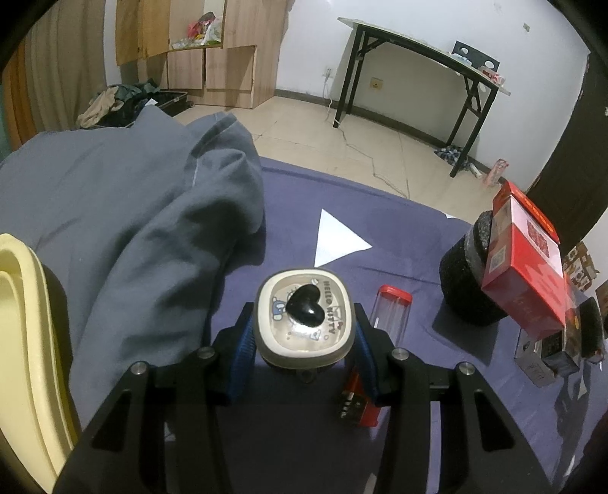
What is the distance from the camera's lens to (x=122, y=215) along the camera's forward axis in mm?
80

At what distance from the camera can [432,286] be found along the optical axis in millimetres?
139

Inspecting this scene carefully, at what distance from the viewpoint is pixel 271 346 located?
85 millimetres

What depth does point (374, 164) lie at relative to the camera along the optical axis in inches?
42.94

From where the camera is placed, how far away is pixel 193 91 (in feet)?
4.063

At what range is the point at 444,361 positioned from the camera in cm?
10.9

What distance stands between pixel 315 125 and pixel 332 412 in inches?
57.34

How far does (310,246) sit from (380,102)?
5.753ft

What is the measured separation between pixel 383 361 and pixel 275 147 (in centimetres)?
111.4

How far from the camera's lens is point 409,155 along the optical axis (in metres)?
1.256

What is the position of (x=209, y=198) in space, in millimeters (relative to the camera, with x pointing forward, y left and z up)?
(90, 37, 22)

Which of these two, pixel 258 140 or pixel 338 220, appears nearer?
pixel 338 220

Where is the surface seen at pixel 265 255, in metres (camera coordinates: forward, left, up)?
(0.138, 0.020, -0.002)

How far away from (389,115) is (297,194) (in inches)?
68.35

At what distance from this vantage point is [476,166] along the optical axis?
1412 millimetres

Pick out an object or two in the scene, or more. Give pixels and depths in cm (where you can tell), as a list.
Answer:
- yellow basin (22,323)
- purple sheet (380,212): 16.8 cm
- red cap (396,293): 12.8 cm
- cream Hello Kitty container (306,323): 9.2 cm

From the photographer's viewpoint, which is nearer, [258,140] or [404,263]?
[404,263]

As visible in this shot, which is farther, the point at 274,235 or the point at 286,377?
the point at 274,235
